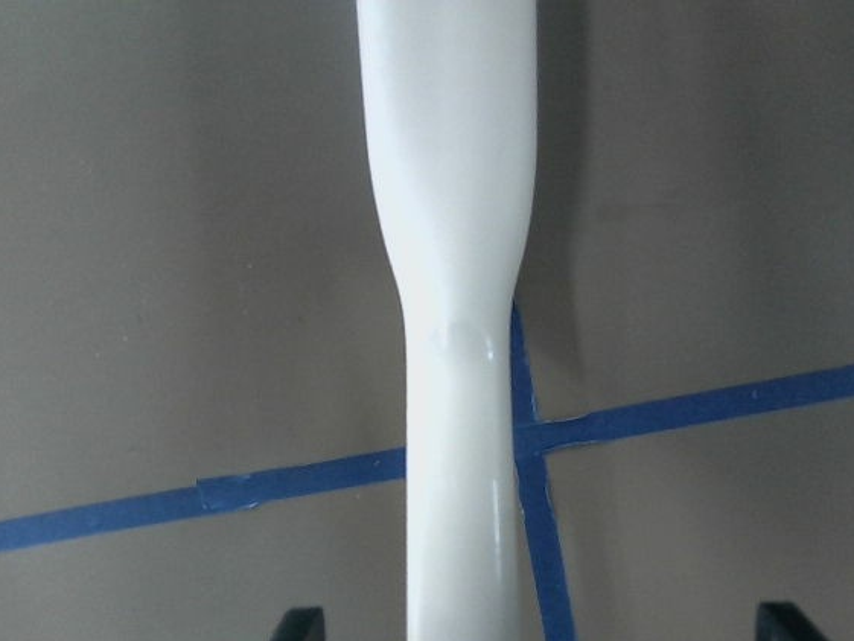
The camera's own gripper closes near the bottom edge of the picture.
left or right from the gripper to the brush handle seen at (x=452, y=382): left
